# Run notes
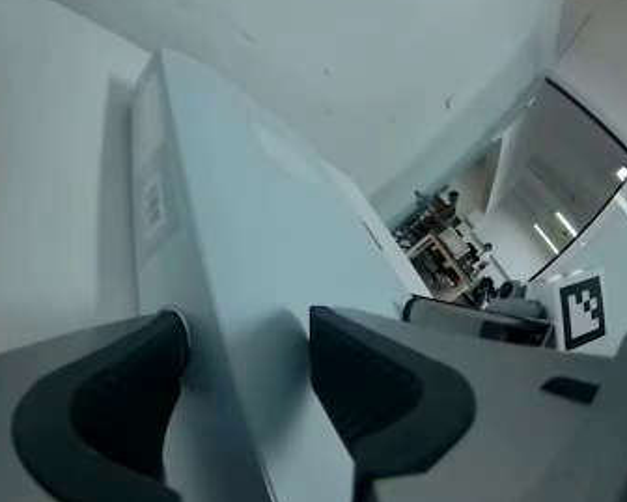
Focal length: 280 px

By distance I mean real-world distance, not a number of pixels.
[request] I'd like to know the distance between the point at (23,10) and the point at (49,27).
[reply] 45 mm
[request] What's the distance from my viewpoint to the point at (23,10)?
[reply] 141 mm
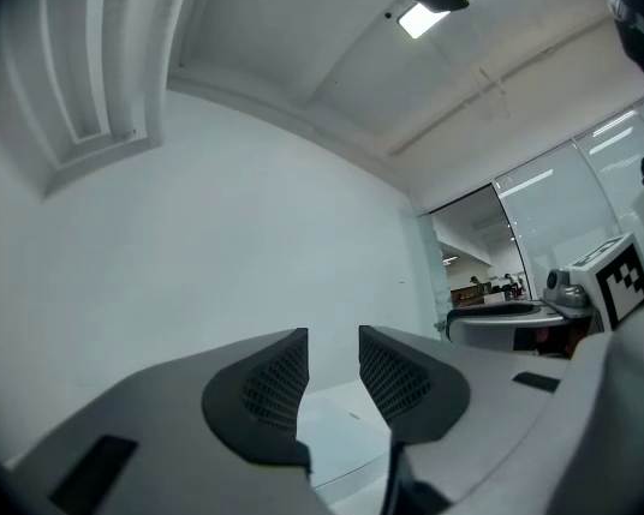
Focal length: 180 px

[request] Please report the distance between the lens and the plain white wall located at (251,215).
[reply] 866 mm
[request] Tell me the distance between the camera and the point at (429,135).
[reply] 1918 mm
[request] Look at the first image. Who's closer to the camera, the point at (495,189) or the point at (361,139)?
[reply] the point at (361,139)
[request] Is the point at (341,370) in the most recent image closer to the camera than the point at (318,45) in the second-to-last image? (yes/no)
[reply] no
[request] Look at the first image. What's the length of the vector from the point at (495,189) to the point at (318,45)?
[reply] 5314 mm
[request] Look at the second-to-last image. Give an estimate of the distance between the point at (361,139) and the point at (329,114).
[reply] 240 mm
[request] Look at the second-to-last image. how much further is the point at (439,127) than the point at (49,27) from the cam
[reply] 1121 mm
